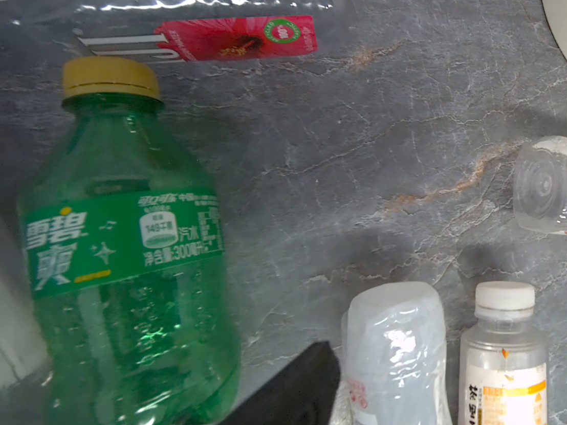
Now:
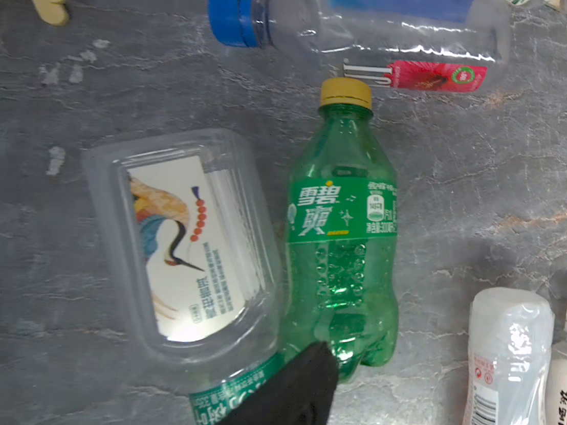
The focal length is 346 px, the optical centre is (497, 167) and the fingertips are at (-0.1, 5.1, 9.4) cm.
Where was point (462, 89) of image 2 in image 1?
[297, 51]
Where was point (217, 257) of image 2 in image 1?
out of view
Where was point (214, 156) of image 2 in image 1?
out of view
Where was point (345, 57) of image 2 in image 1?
[74, 26]
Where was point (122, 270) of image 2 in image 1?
out of view
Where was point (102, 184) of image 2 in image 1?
out of view
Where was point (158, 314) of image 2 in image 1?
out of view
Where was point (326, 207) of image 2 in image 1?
[67, 245]
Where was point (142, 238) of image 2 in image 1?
out of view
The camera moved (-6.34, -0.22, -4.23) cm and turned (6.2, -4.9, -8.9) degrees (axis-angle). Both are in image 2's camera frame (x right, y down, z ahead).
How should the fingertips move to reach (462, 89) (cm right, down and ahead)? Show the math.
Match in image 1: (297, 51)
Lens distortion: small
Without the rotation = (297, 51) rotated by (-6.2, 4.9, 8.9) degrees = (356, 70)
Shift in x = 356 − 462 = -106 px
Pixels from centre = 356 − 497 = -141 px
Depth = (focal length × move right − pixels from centre × move ahead) ÷ shift = (346 × (-6.34) − (-141) × (-4.23)) ÷ (-106) = (-2193.64 − 596.43) ÷ (-106) = -2790.07 ÷ (-106) = 26.3 cm
Right of the camera ≈ -2.6 cm
Down from the camera ≈ -5.5 cm
From the fingertips = (right, down, depth) − fingertips = (-2.6, -5.5, 26.3) − (-0.1, 5.1, 9.4) = (-2.5, -10.6, 16.9) cm
Would the fingertips close on that exact spot? no
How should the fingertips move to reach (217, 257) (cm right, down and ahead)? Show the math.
Match in image 1: out of view, so can't triangulate
Depth ≈ 16.3 cm
Right of the camera ≈ -13.2 cm
Down from the camera ≈ 4.0 cm
From the fingertips = (right, down, depth) − fingertips = (-13.2, 4.0, 16.3) − (-0.1, 5.1, 9.4) = (-13.1, -1.1, 6.9) cm
Would the fingertips close on that exact spot? no
